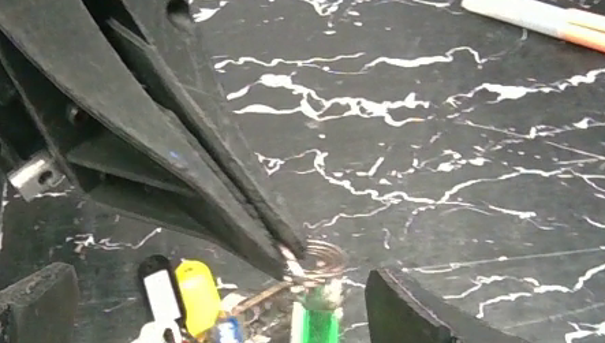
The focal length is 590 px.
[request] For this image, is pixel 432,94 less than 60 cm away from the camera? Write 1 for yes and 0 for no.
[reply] 1
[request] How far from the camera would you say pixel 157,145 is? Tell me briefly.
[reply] Along the camera's viewing axis, pixel 157,145 is 16 cm out.
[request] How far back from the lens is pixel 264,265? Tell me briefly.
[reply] Pixel 264,265 sits 18 cm from the camera.
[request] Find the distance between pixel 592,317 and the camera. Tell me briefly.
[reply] The camera sees pixel 592,317 at a depth of 34 cm.
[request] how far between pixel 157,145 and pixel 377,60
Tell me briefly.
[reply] From pixel 157,145 to pixel 377,60 it is 30 cm.
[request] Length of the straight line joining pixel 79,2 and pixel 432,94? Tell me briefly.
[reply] As the crow flies, pixel 79,2 to pixel 432,94 is 31 cm.
